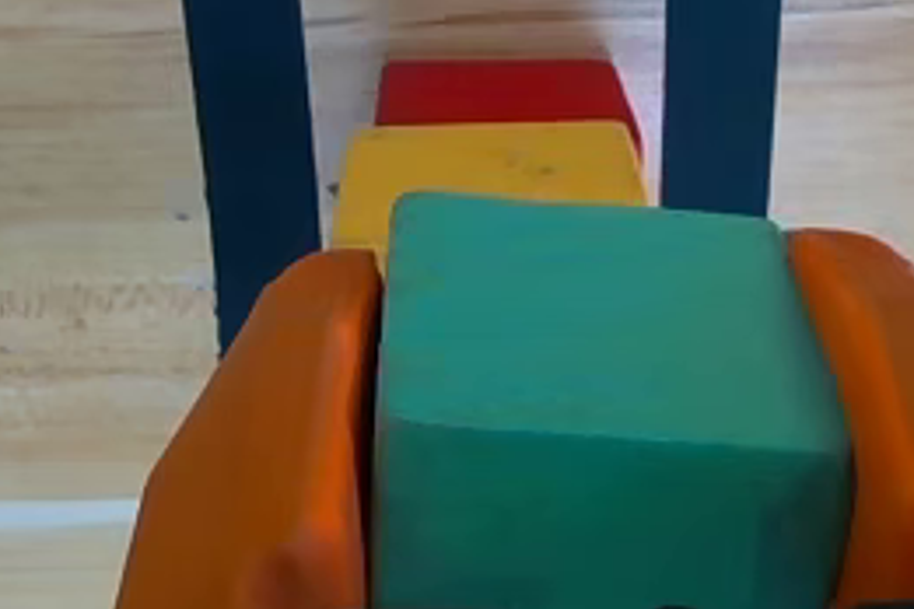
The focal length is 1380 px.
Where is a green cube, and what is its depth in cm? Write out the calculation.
Pixel: (614, 442)
Edge pixels: (376, 423), (845, 423)
Apparent size = 845 - 376 = 469 px
Real size ≈ 3.8 cm
Distance = focal length · real size / apparent size = 1380 · 3.8 / 469 = 11.2 cm
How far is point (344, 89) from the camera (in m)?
0.241
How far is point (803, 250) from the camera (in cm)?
13.2
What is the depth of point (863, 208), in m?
0.253
